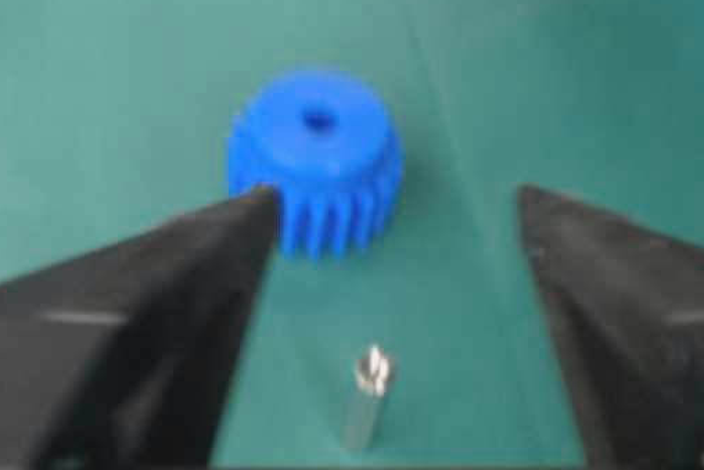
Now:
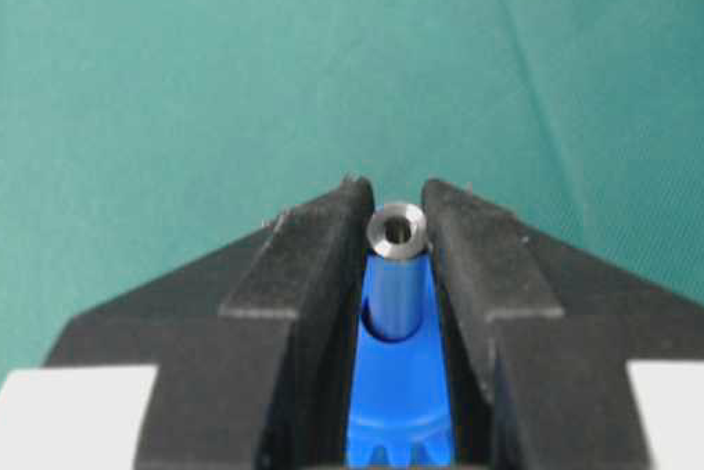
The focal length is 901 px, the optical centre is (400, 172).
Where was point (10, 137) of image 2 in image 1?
[65, 52]
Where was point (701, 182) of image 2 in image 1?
[529, 118]
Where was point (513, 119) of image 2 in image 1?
[407, 73]
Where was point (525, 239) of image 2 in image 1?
on the gripper
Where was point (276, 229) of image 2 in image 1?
on the gripper
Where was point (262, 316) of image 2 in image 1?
on the gripper
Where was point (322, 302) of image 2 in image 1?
on the gripper
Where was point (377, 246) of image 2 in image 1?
moved
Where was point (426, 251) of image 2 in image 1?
on the gripper
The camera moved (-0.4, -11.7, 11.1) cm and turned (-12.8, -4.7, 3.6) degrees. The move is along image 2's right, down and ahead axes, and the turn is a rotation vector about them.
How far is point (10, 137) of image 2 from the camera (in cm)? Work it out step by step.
Same point in image 1: (65, 52)
Lens distortion: small
Without the rotation = (65, 52) rotated by (12.8, 4.7, -3.6) degrees = (118, -136)
Shift in y = -136 - 137 = -273 px
Pixels from centre = -136 - 172 = -308 px
Depth = (focal length × move down - pixels from centre × move ahead) / shift = (901 × (-11.7) - (-308) × 11.1) / (-273) = (-10541.7 - (-3418.8)) / (-273) = -7122.9 / (-273) = 26.1 cm
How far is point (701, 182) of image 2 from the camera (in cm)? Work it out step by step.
Same point in image 1: (529, 118)
Lens distortion: small
Without the rotation = (529, 118) rotated by (12.8, 4.7, -3.6) degrees = (602, -104)
Shift in y = -104 - 182 = -286 px
Pixels from centre = -104 - 172 = -276 px
Depth = (focal length × move down - pixels from centre × move ahead) / shift = (901 × (-11.7) - (-276) × 11.1) / (-286) = (-10541.7 - (-3063.6)) / (-286) = -7478.1 / (-286) = 26.1 cm
